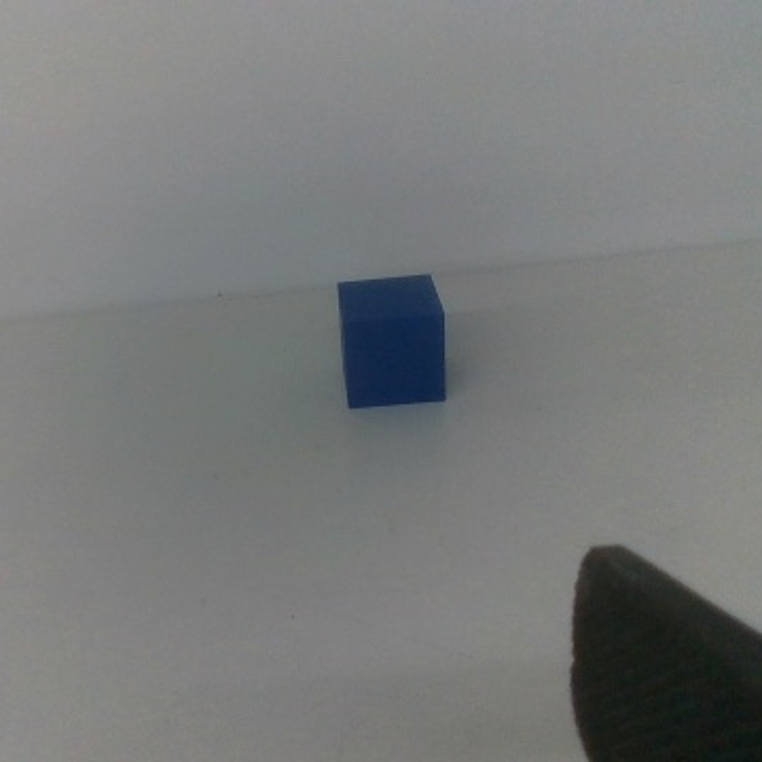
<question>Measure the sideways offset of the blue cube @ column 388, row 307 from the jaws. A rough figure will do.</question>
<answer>7 centimeters to the right.</answer>
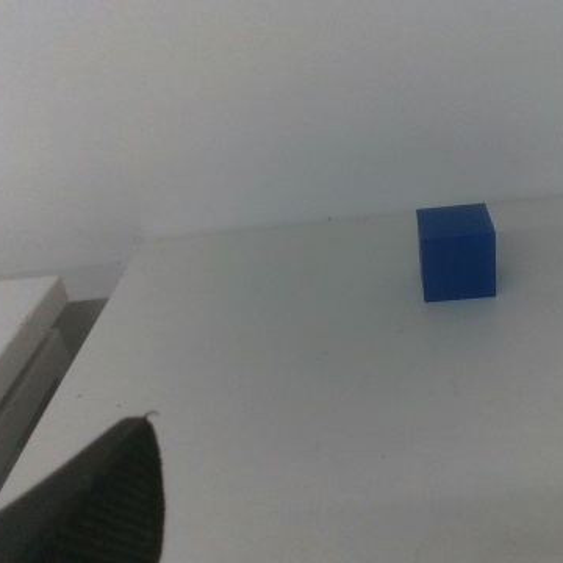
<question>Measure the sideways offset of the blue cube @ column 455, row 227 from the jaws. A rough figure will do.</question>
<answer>7 centimeters to the right.</answer>
